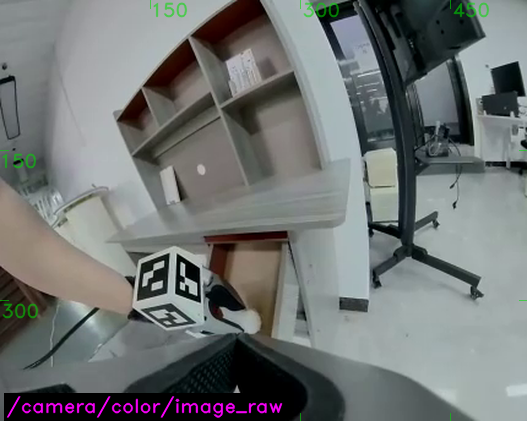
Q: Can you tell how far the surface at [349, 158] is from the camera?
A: 57.6 centimetres
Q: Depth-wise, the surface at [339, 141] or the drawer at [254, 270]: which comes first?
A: The drawer at [254, 270]
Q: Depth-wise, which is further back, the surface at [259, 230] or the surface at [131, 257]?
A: The surface at [131, 257]
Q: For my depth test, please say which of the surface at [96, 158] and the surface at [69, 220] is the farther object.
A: The surface at [96, 158]
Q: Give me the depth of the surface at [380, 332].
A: 66.1 centimetres
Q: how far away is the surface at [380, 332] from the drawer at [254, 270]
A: 73.9 centimetres
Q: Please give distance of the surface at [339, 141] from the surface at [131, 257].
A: 100.4 centimetres
